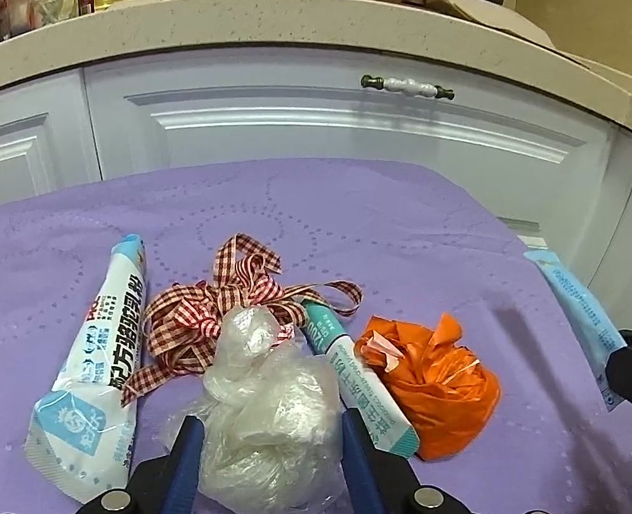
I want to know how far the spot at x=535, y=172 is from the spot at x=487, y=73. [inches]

A string stretched from the spot at x=535, y=172 to the spot at x=487, y=73 would measure 7.4 inches.

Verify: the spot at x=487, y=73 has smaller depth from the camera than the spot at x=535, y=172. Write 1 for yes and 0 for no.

1

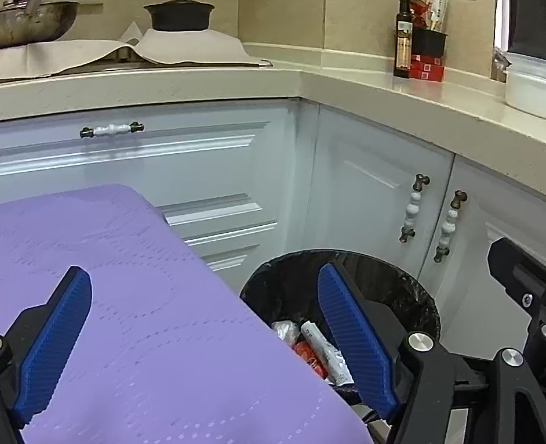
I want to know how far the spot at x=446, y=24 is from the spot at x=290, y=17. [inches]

A string stretched from the spot at x=446, y=24 to the spot at x=290, y=17 would measure 20.3 inches.

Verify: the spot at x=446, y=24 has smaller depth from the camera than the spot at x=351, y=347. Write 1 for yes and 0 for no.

0

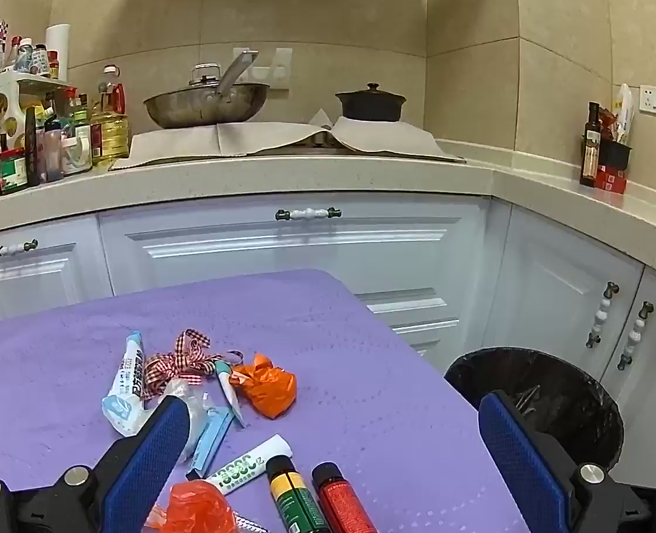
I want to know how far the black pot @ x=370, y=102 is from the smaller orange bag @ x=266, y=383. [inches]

A string stretched from the black pot @ x=370, y=102 to the smaller orange bag @ x=266, y=383 would measure 31.3 inches.

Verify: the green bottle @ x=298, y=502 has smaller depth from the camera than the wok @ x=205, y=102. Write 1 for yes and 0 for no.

1

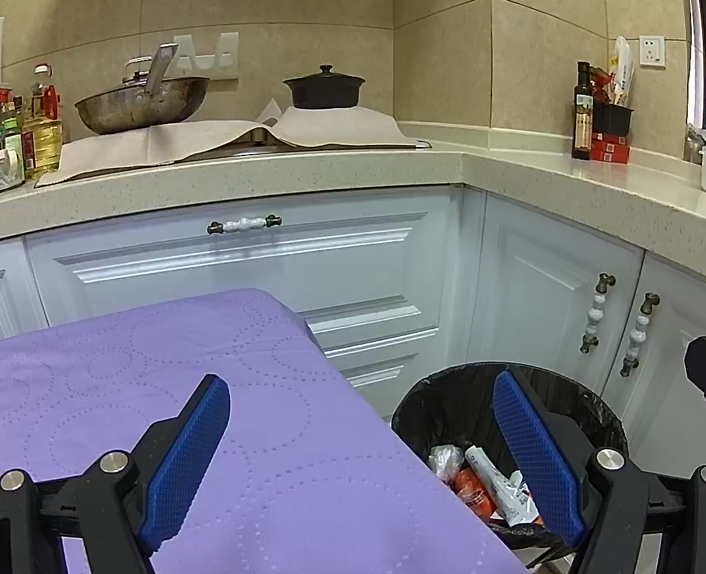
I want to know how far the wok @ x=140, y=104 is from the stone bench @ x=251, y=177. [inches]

A string stretched from the wok @ x=140, y=104 to the stone bench @ x=251, y=177 would measure 12.6 inches.

